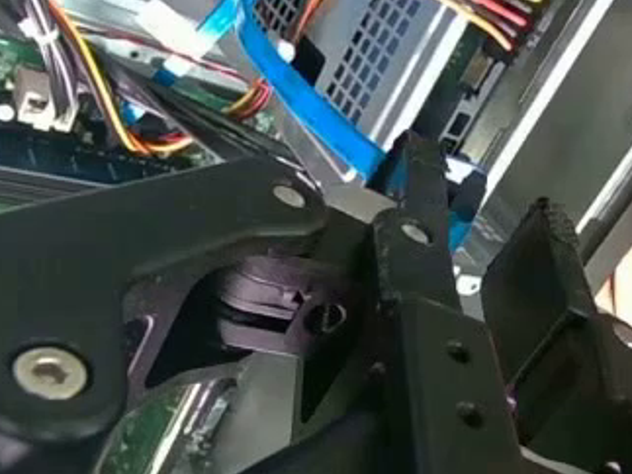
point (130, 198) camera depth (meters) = 0.096
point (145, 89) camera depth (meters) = 0.282
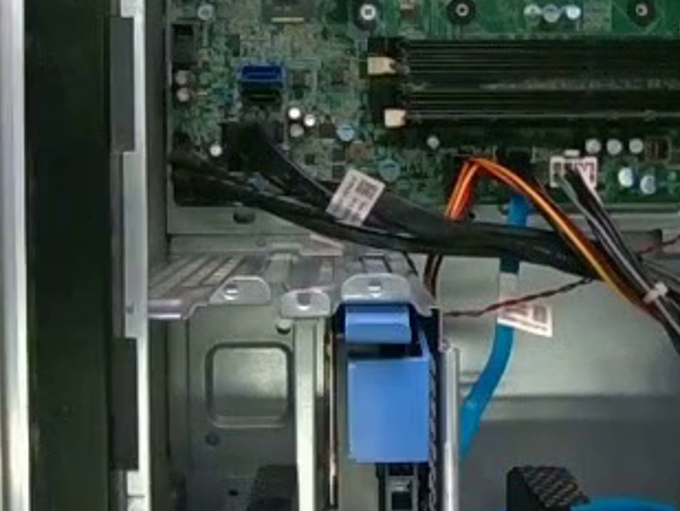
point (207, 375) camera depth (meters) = 0.379
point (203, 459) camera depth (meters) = 0.382
